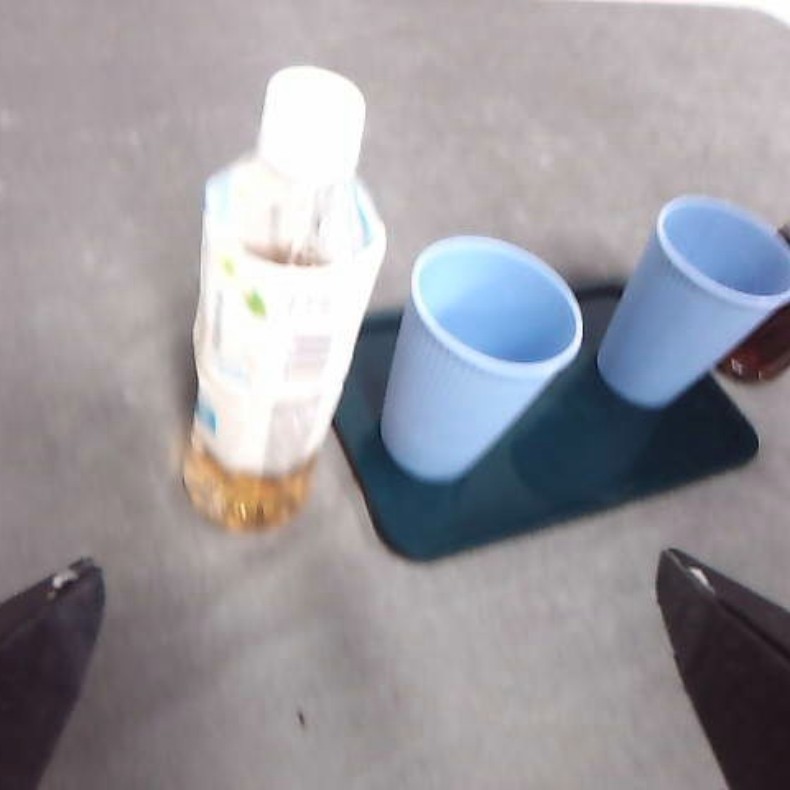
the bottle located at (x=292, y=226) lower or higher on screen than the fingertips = higher
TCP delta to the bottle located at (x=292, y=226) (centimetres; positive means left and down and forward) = [3.0, -3.8, 14.0]
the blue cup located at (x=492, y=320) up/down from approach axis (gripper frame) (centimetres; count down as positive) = 2.8
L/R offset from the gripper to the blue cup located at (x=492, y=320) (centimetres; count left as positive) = -5.6
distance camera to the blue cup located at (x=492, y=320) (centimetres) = 38.8
